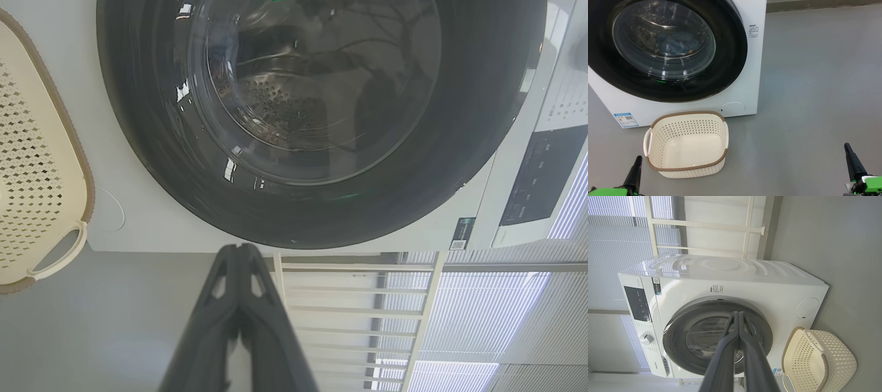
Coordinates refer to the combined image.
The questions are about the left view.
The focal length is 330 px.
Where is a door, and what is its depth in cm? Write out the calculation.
Location: (140, 95)
Edges: (111, 104), (518, 104)
Apparent size = 518 - 111 = 407 px
True size ≈ 45.7 cm
Depth = focal length * true size / apparent size = 330 * 45.7 / 407 = 37.1 cm
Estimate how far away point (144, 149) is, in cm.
42.6
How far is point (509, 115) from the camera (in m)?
0.344
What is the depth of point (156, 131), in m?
0.414
